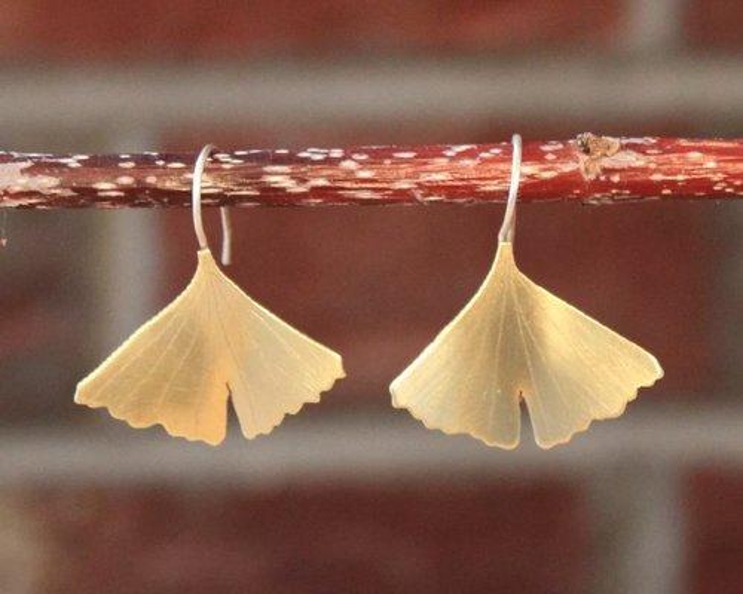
### Estimate the true distance between the wood knot on branch at (595, 152) and the earring at (520, 361). Use centimetres. A rough figure will do. Reply in plain English.
I'd say 3 cm.

### the depth at the earring at (520, 361), in centimetres? A rough figure will do. Reply in plain English.
I'd estimate 21 cm.

### Checking: how far is the silver ear wire at (198, 210) from my camera right now, in centimetres? A rough figure will do. Reply in plain English.
The camera is 20 cm from the silver ear wire at (198, 210).

### camera to the wood knot on branch distance pls
Use centimetres. A rough figure will do. Reply in plain English.
20 cm or so.

